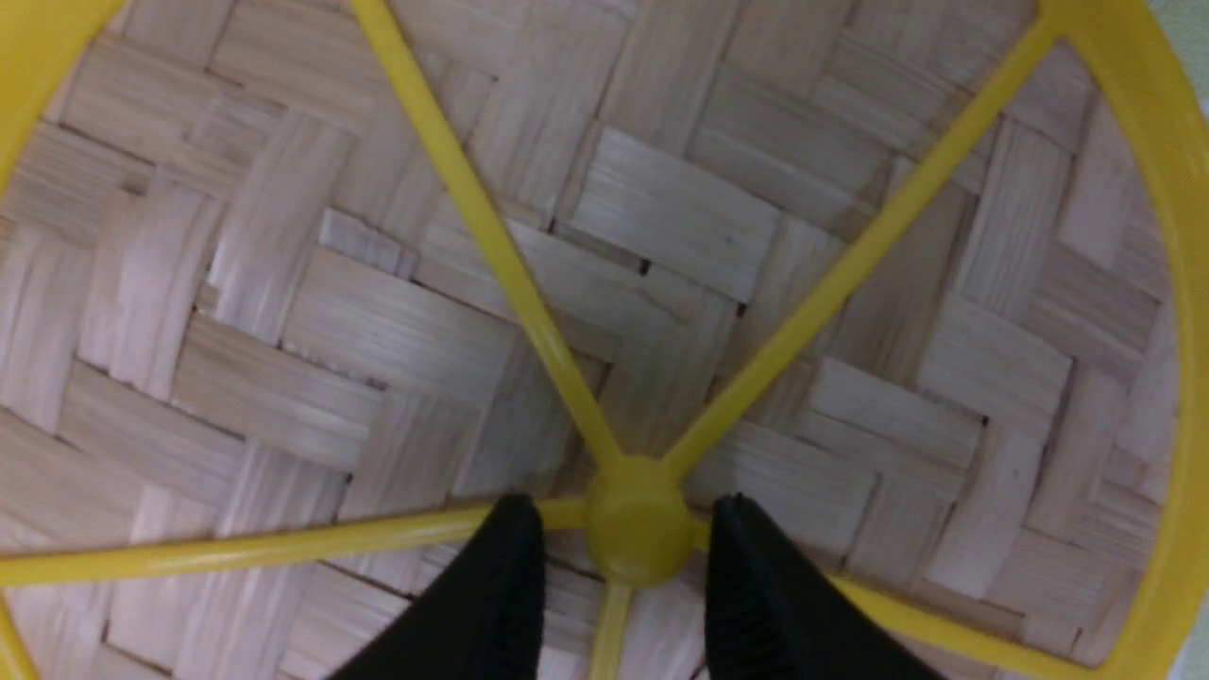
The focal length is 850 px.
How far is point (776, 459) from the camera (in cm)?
12.4
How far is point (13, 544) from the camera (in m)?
0.12
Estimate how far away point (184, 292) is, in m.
0.12
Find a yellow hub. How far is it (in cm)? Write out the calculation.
Position in the image: (639, 522)
Endpoints: (638, 456), (638, 586)
Apparent size = 586 − 456 = 130 px
Real size ≈ 1.7 cm
Depth = focal length × real size ÷ apparent size = 850 × 1.7 ÷ 130 = 11.1 cm
